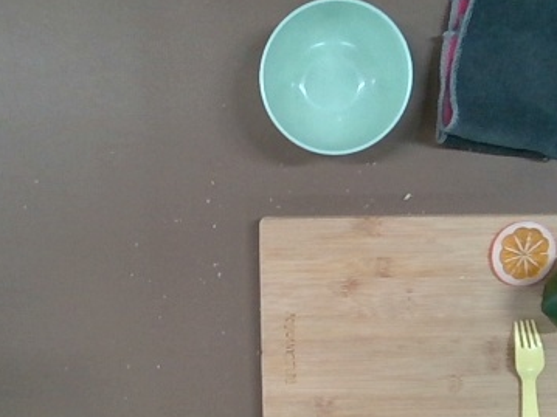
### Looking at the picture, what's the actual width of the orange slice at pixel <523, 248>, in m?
approx. 0.055 metres

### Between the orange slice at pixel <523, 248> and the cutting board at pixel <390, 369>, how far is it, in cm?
approx. 16.0 centimetres

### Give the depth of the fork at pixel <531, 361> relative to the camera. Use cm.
approx. 53.8 centimetres

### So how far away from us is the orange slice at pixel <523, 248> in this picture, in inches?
approx. 20.7 inches

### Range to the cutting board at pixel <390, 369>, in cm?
approx. 55.5 centimetres

